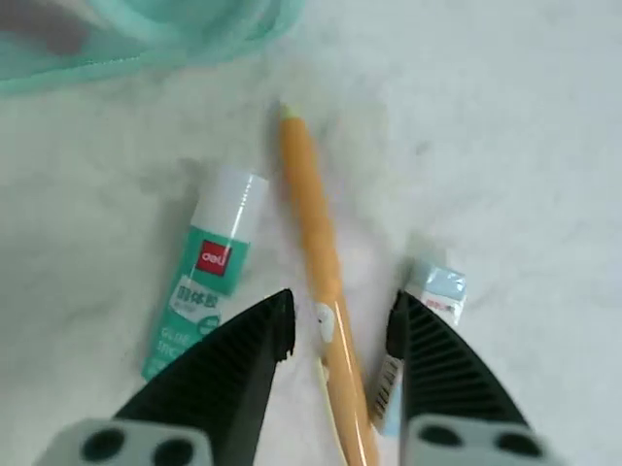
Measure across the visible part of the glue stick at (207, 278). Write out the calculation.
Real size ≈ 1.9 cm
Edges: (178, 268), (236, 289)
Size in pixels = sqrt((236 - 178)^2 + (289 - 268)^2) = 62 px
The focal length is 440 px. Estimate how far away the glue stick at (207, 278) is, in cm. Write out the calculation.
Depth = focal length * real size / size in pixels = 440 * 1.9 / 62 = 13.5 cm
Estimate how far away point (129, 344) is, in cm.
14.8
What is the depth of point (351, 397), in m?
0.15
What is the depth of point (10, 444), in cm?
14.1
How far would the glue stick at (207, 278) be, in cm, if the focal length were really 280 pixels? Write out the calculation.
Depth = focal length * real size / size in pixels = 280 * 1.9 / 62 = 8.6 cm
